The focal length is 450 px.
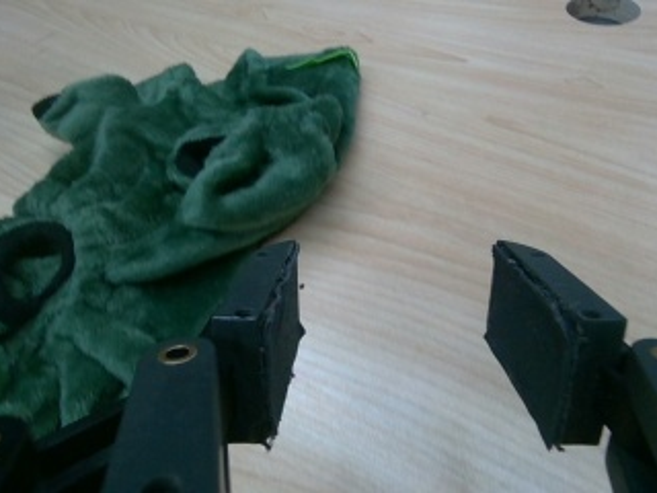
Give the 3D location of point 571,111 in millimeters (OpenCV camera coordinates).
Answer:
(137, -76, 242)

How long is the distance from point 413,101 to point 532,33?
0.367 ft

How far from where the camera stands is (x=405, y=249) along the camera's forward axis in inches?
7.82

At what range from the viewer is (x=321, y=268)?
199 mm

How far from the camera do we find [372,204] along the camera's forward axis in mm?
219

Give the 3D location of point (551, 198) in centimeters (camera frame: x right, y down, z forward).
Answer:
(10.6, -2.3, 20.5)

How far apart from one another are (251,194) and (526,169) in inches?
5.39

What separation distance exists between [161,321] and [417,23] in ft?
0.911

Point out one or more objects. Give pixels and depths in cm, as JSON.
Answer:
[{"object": "garment", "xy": [148, 196], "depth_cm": 21.5}]

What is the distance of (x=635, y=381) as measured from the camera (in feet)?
0.206

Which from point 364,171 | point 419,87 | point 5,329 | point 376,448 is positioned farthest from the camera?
point 419,87

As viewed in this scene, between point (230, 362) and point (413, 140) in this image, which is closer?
point (230, 362)

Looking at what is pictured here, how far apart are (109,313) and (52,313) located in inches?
0.93

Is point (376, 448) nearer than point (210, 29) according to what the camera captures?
Yes

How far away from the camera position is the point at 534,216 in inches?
7.85

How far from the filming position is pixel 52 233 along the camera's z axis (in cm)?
20.0

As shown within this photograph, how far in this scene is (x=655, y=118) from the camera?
0.753 ft

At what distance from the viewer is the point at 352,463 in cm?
14.7
